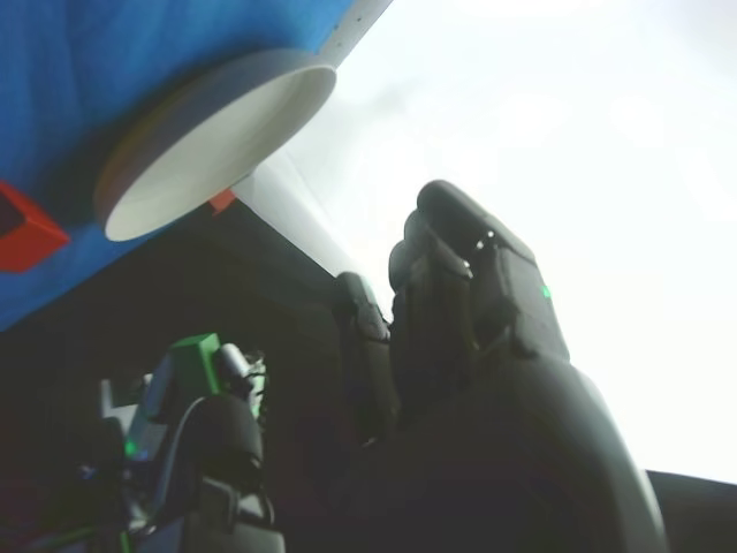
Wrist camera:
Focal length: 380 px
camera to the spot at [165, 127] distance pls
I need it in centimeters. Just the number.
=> 18.3
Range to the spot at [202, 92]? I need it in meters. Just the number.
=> 0.186
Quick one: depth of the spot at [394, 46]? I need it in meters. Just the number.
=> 0.375
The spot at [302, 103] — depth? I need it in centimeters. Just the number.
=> 32.1
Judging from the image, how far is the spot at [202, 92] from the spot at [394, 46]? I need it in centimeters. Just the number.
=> 25.7
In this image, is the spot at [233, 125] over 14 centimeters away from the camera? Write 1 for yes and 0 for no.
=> 1
